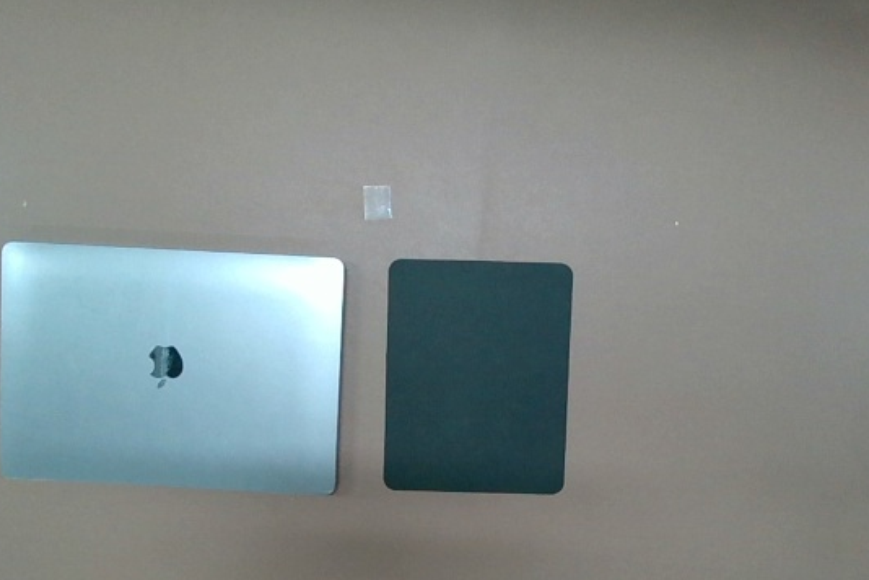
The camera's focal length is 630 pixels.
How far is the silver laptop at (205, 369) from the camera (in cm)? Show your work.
Physical size ~ 30.1 cm
Endpoints: (0, 360), (338, 376)
Apparent size = sqrt((338 - 0)**2 + (376 - 360)**2) = 338 px
Depth = focal length * physical size / apparent size = 630 * 30.1 / 338 = 56.1 cm
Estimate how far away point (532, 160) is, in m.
0.553
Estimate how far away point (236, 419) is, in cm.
55.9
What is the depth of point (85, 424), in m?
0.560
